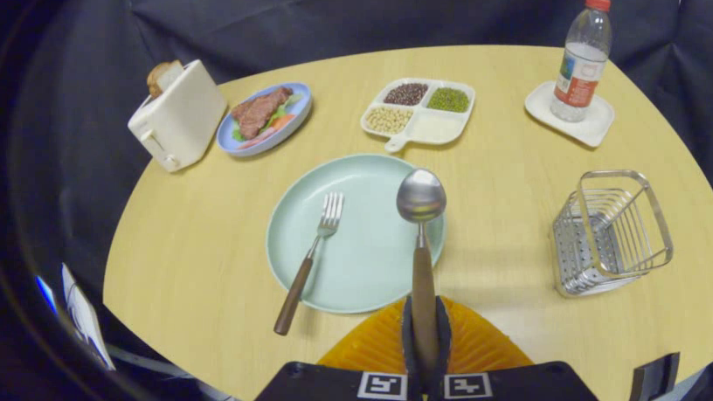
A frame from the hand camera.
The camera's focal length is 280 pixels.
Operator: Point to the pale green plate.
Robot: <365, 275>
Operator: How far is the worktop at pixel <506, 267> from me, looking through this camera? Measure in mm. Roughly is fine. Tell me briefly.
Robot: In this image, the depth of the worktop at pixel <506, 267> is roughly 244 millimeters.
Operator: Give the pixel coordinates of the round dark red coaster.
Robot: I don't see a round dark red coaster.
